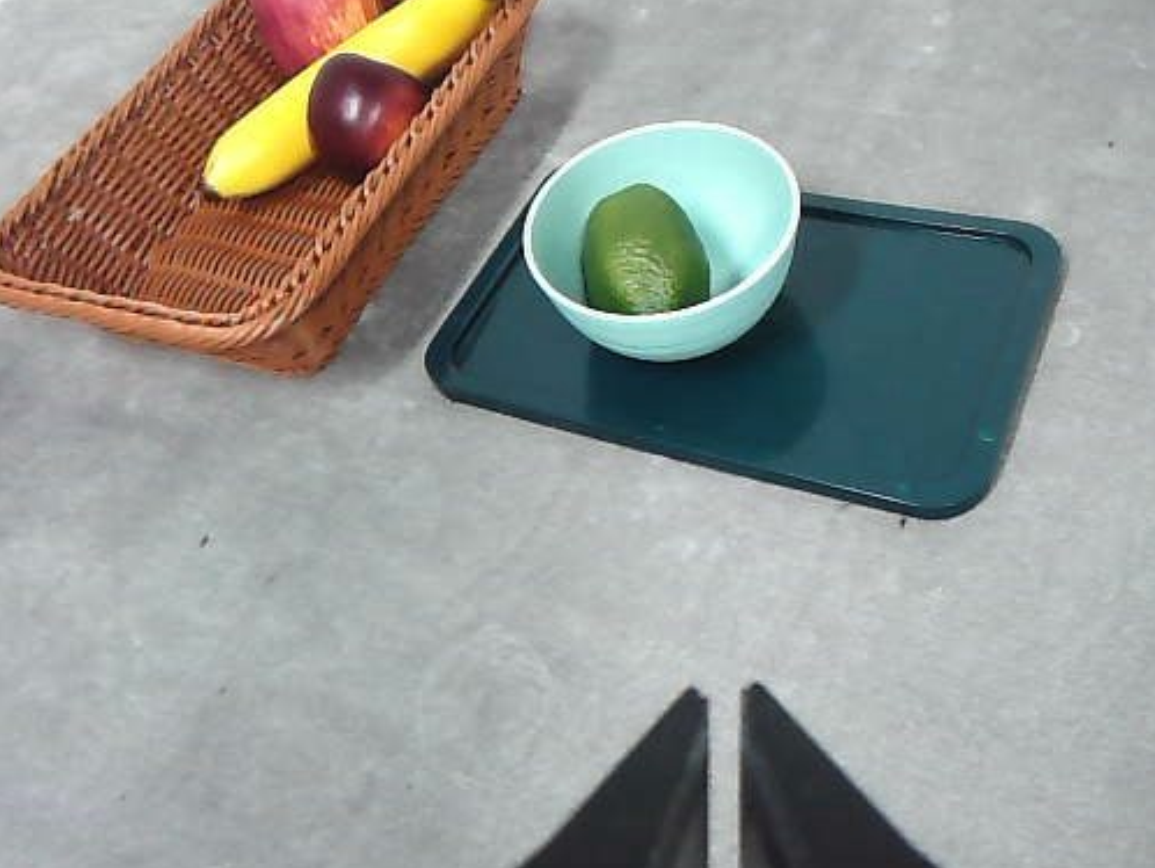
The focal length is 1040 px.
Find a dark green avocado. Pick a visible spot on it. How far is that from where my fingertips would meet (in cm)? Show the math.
Where the fingertips would meet: pixel (727, 721), depth ≈ 12.3 cm
Dark green avocado: pixel (643, 251), depth ≈ 45.3 cm
Forward = object depth − fingertip depth = 45.3 − 12.3 = 33.0 cm
Right of the fingertips ≈ -3.4 cm
Down from the fingertips ≈ -12.4 cm
Total distance = √(forward² + right² + down²) = √(33.0² + (-3.4)² + (-12.4)²) = 35.4 cm
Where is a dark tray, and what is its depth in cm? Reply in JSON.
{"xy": [910, 358], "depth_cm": 45.6}
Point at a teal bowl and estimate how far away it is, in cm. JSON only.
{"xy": [747, 217], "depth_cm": 47.7}
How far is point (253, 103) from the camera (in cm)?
61.2
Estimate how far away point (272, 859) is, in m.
0.37
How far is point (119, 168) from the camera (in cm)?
55.2
